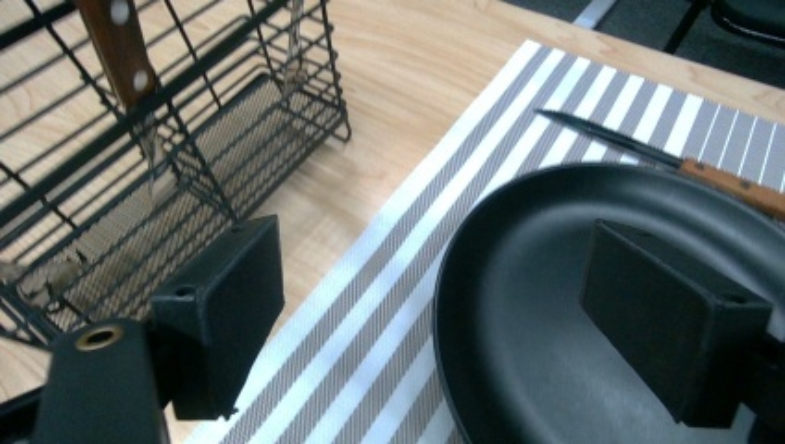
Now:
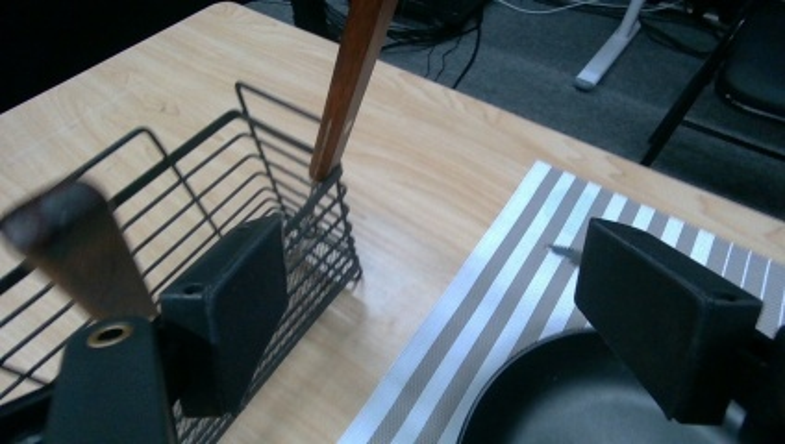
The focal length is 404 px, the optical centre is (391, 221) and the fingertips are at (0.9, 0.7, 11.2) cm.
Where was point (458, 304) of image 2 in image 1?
[446, 159]
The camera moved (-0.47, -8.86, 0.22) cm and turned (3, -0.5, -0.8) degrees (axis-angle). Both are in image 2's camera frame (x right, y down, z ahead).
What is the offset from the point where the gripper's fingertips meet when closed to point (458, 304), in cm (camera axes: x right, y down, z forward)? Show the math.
Same point in image 1: (446, 159)
Lens distortion: small
With the camera's turn undone = (446, 159) rotated by (-3, 0.5, 0.8) degrees = (450, 181)
Parallax in y = 181 − 304 = -123 px
Pixels from centre = 181 − 221 = -40 px
Depth = (focal length × move down − pixels from centre × move ahead) ÷ parallax = (404 × (-8.86) − (-40) × 0.22) ÷ (-123) = (-3579.44 − (-8.8)) ÷ (-123) = -3570.64 ÷ (-123) = 29.0 cm
Right of the camera = (x − centre x) × depth ÷ focal length = (458 − 391) × 29.0 ÷ 404 = 4.8 cm
Down from the camera = (y − centre y) × depth ÷ focal length = (304 − 221) × 29.0 ÷ 404 = 6.0 cm
Offset = (right, down, depth) − fingertips = (4.8, 6.0, 29.0) − (0.9, 0.7, 11.2) = (3.9, 5.3, 17.8) cm
If I closed now, would that point be between the fingertips? no
